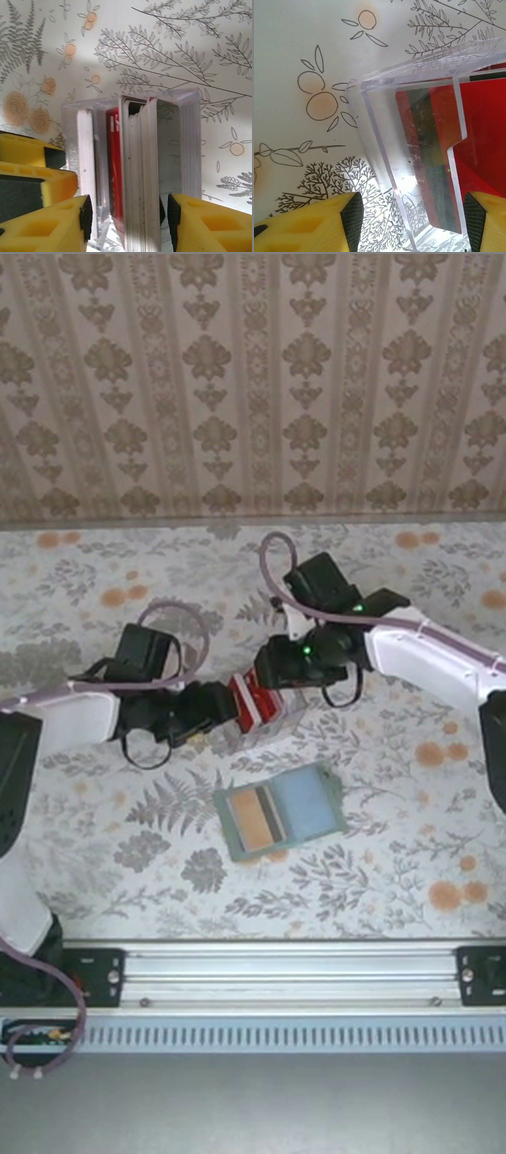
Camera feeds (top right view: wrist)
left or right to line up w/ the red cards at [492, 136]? right
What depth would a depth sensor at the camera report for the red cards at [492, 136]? roughly 7.9 cm
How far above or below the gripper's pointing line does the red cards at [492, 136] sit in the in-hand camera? 3.4 cm up
